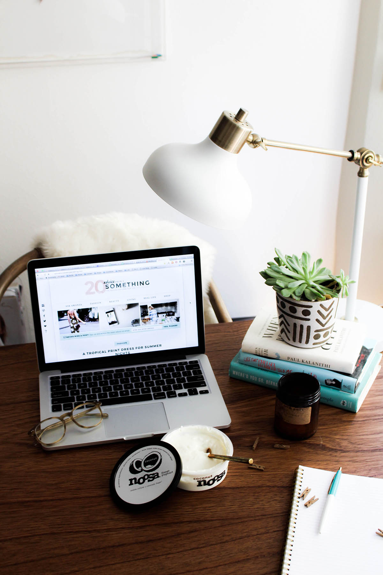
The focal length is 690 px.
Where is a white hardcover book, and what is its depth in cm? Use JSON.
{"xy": [316, 356], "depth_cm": 115.0}
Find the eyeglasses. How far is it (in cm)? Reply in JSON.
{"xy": [59, 422], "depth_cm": 109.2}
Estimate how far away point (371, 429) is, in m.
1.09
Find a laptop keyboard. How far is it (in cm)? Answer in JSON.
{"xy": [128, 385], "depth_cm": 118.9}
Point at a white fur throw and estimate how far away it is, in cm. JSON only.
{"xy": [123, 240], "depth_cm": 160.4}
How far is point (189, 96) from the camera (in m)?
1.78
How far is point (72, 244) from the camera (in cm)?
159.9
